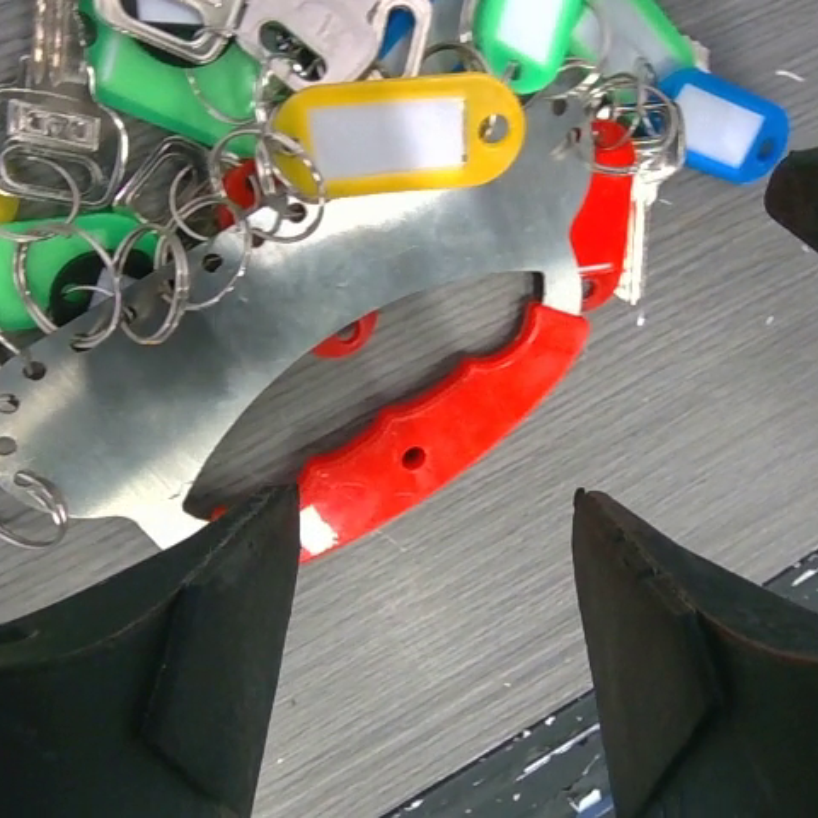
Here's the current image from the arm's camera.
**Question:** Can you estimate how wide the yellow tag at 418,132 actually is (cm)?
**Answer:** 2.1 cm

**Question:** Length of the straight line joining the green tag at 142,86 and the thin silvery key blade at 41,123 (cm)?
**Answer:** 2.0 cm

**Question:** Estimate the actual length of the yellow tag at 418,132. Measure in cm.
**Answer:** 4.3 cm

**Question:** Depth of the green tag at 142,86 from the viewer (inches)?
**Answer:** 5.5 in

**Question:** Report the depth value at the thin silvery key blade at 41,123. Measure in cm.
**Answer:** 13.9 cm

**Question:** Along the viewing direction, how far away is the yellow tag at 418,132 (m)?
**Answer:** 0.140 m

